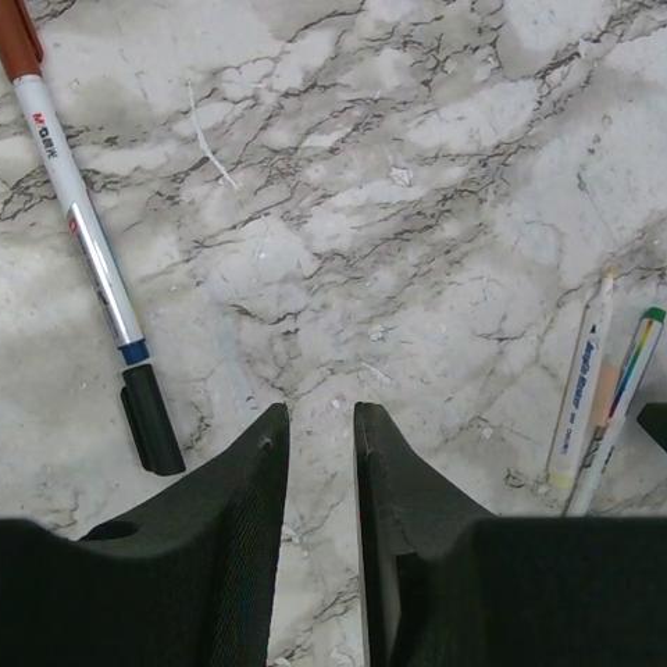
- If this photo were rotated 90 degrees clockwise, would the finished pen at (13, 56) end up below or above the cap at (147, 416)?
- Above.
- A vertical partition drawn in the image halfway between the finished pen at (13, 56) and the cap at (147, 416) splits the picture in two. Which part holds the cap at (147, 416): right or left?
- Right.
